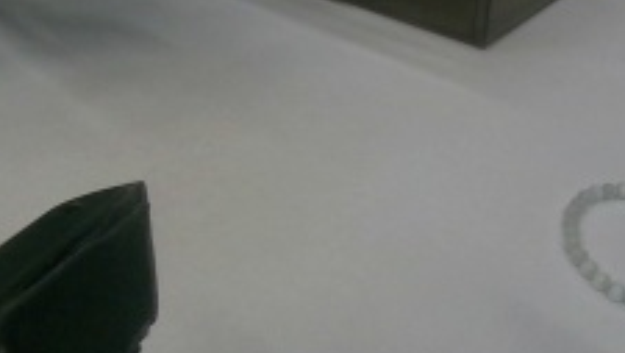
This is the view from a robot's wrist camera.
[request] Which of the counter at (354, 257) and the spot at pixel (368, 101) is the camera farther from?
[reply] the spot at pixel (368, 101)
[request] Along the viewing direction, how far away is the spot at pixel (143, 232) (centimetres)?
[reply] 8.6 centimetres
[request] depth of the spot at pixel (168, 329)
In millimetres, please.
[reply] 188 millimetres
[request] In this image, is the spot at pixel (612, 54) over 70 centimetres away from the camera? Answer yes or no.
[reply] no
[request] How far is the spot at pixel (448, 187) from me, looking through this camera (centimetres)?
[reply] 23.1 centimetres
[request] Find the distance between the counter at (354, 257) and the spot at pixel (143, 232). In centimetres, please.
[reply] 12.7 centimetres
